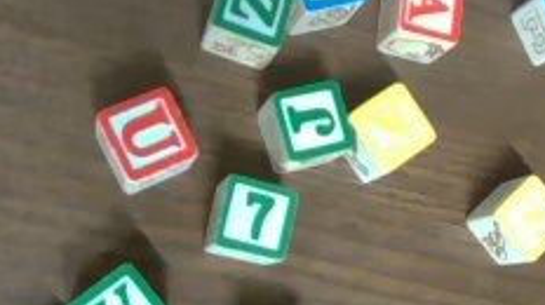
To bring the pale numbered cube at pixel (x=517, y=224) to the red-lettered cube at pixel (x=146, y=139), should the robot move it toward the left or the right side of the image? left
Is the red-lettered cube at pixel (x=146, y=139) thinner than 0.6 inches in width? no
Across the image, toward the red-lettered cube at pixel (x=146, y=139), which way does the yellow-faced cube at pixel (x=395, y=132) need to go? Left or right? left
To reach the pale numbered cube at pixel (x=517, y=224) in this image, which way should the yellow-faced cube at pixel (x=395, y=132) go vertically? down
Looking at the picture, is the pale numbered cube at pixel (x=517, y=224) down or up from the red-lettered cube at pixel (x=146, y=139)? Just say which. down
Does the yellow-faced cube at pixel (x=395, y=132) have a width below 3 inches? yes
